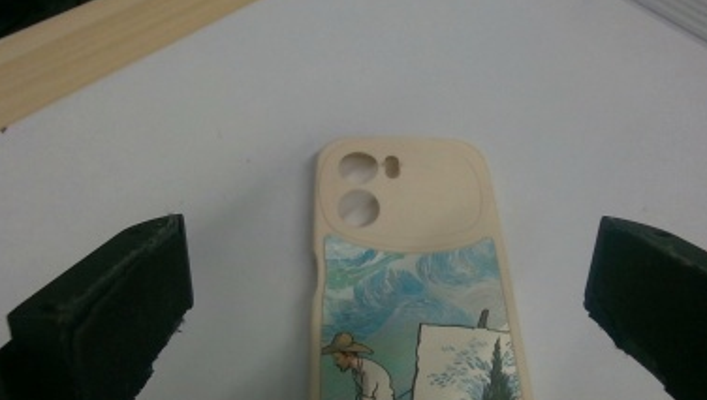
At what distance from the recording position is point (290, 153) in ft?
0.664

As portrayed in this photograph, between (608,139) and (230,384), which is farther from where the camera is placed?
(608,139)

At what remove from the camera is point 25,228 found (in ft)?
0.575

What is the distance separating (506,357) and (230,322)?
107mm

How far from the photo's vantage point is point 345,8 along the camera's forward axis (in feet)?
0.844

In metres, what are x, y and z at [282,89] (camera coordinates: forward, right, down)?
(0.222, -0.038, -0.060)

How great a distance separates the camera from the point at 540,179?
0.204 m

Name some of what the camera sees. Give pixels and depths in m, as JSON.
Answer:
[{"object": "case", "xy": [414, 288], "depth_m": 0.160}]

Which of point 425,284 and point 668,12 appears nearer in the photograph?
point 425,284

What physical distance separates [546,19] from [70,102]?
285mm

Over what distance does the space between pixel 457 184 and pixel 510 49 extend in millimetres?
115

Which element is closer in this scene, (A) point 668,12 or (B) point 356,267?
(B) point 356,267

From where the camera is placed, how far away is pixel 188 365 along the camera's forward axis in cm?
15.3

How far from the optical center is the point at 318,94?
0.726ft

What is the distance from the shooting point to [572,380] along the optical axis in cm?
16.0

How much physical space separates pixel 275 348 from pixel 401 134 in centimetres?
12.0

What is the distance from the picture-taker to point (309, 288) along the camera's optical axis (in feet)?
0.561

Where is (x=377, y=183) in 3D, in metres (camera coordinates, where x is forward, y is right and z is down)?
(0.183, 0.011, -0.008)
